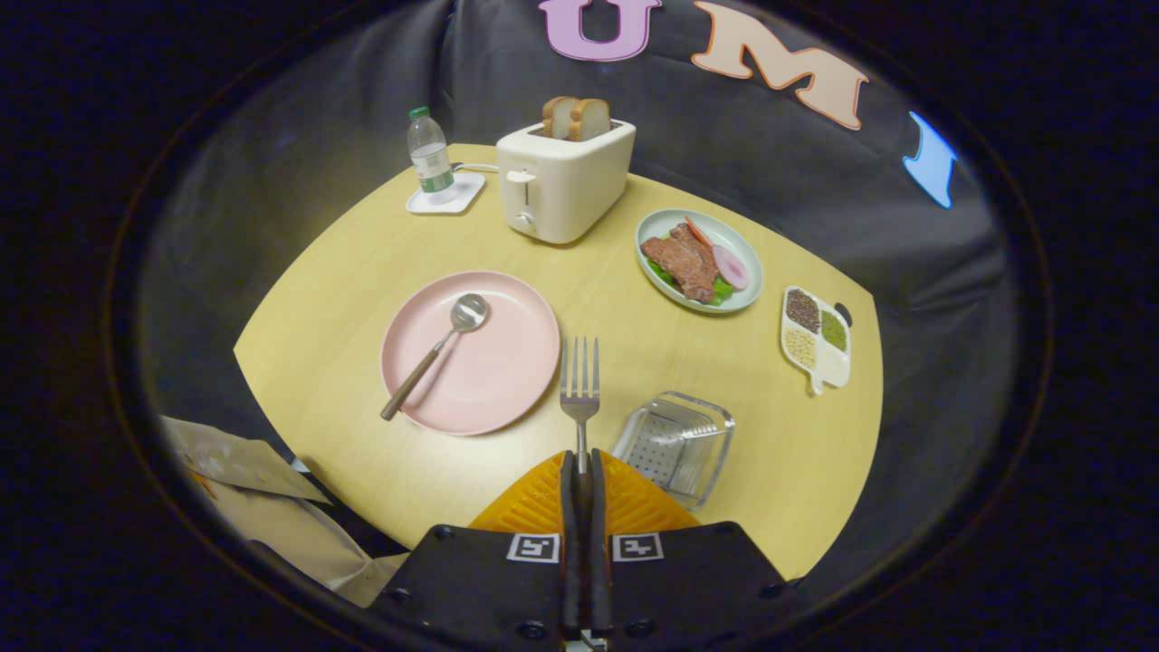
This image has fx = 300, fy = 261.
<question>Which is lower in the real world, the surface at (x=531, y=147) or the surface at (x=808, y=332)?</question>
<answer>It's the surface at (x=808, y=332).</answer>
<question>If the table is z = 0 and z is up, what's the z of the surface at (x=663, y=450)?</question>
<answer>It's 1.6 cm up.</answer>
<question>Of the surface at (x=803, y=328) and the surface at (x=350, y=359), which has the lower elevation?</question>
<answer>It's the surface at (x=350, y=359).</answer>
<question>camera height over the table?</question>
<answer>The camera is at 31.5 cm.</answer>
